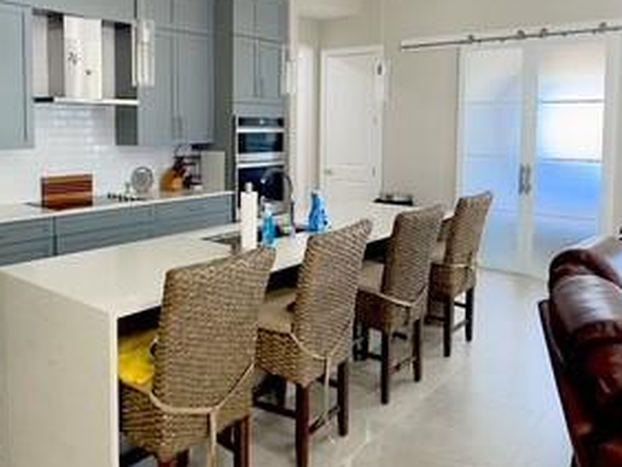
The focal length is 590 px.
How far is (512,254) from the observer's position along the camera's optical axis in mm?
5690

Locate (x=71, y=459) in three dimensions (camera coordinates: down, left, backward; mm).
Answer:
(785, 856, -2186)

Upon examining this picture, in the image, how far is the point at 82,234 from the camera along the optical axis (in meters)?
4.09

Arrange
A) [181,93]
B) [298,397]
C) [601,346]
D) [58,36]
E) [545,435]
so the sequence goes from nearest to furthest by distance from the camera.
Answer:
1. [601,346]
2. [298,397]
3. [545,435]
4. [58,36]
5. [181,93]

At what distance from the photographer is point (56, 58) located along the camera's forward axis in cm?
413

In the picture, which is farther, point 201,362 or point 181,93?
point 181,93

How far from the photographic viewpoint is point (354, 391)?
3.35 meters

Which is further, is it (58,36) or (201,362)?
(58,36)

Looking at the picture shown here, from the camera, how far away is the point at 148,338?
7.44 ft

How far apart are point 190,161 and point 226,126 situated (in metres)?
0.47

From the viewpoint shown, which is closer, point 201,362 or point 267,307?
point 201,362

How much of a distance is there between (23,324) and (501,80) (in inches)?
184

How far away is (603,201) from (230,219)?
319 cm

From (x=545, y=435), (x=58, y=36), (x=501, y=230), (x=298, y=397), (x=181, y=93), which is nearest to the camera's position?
(x=298, y=397)

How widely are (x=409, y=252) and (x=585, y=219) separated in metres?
2.93

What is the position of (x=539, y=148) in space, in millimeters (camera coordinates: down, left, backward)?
(-806, -2065, -5332)

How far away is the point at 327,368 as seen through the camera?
8.36ft

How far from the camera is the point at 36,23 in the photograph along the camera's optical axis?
403cm

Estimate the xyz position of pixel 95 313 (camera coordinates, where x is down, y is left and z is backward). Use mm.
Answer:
(246, 699, -1929)

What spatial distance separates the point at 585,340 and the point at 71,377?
1.63 metres

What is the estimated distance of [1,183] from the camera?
414 centimetres

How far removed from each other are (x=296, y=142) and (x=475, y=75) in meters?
1.92

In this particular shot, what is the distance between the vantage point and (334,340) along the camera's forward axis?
2.58m
